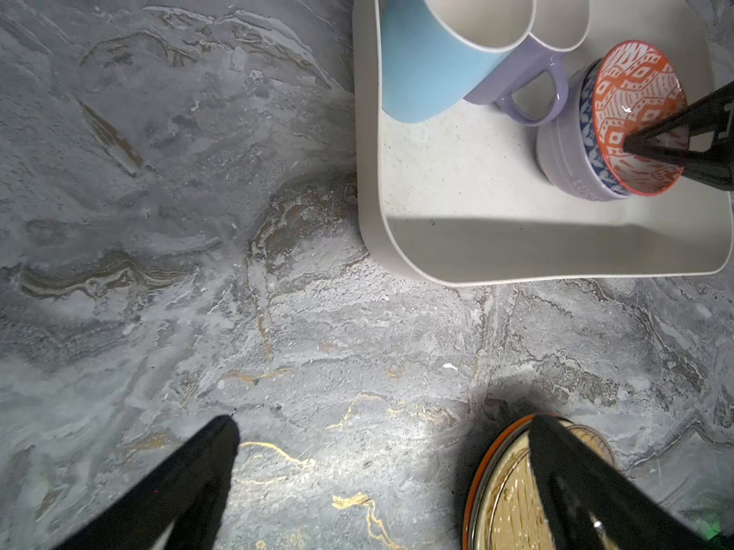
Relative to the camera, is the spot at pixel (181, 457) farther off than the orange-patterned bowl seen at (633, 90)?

No

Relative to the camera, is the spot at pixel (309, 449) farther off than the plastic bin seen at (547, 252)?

No

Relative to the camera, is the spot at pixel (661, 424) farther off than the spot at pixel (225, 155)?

Yes

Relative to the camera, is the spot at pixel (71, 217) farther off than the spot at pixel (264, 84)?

No

